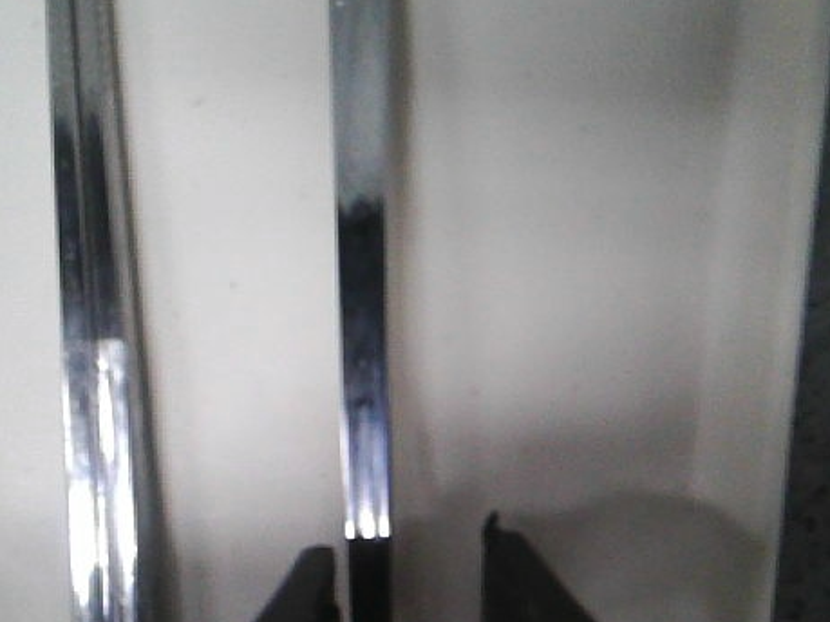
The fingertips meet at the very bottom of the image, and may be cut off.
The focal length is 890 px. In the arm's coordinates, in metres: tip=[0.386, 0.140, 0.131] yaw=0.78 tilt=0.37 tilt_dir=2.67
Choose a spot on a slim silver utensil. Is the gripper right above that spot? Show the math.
Slim silver utensil: pixel (111, 508)
Going straight down, the gripper lands at: (430, 582)
Error right in the picture ≈ -0.047 m
Error up in the picture ≈ 0.012 m
Picture right, in the arm's axes = (cos(yaw), sin(yaw)) = (cos(0.78), sin(0.78)) = (0.711, 0.703)
Picture up, in the arm's axes = (-sin(yaw), cos(yaw)) = (-0.703, 0.711)
Move = error right × picture right + error up × picture up = -0.047 × (0.711, 0.703) + 0.012 × (-0.703, 0.711) = (-0.042, -0.025) m
Target = tip + move = (0.386, 0.140) + (-0.042, -0.025) = (0.344, 0.115) m
Length of the move = √((-0.042)² + (-0.025)²) = 0.049 m
Lined up (within 0.02 m)? 0.049 ≥ 0.02, so no
